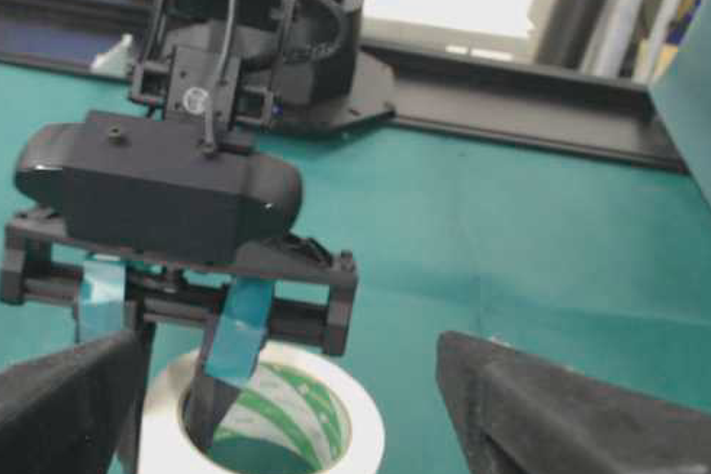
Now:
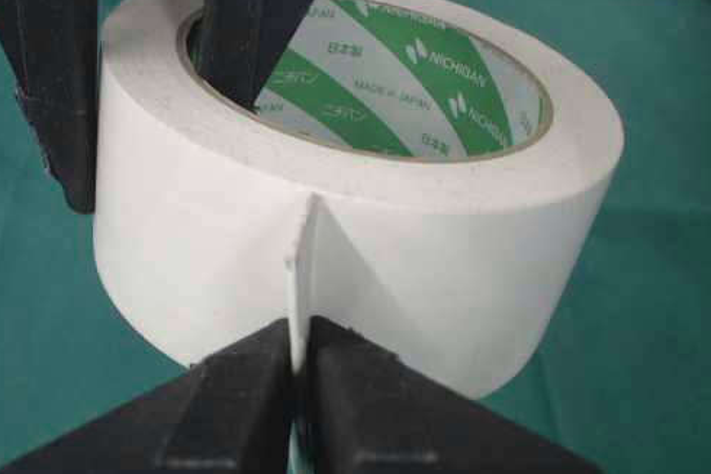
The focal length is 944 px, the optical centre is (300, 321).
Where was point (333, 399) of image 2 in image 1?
on the gripper
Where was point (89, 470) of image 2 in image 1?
on the gripper
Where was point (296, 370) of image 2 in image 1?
moved
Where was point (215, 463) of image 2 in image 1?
on the gripper
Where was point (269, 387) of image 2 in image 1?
on the gripper
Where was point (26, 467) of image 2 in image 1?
on the gripper
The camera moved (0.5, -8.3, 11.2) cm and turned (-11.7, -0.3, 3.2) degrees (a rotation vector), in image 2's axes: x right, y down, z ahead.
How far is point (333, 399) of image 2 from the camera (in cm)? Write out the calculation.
Same point in image 1: it moves with the camera, so can't triangulate
Depth by eye ≈ 10.9 cm
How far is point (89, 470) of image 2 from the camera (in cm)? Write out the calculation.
Same point in image 1: it moves with the camera, so can't triangulate
Depth by eye ≈ 8.7 cm
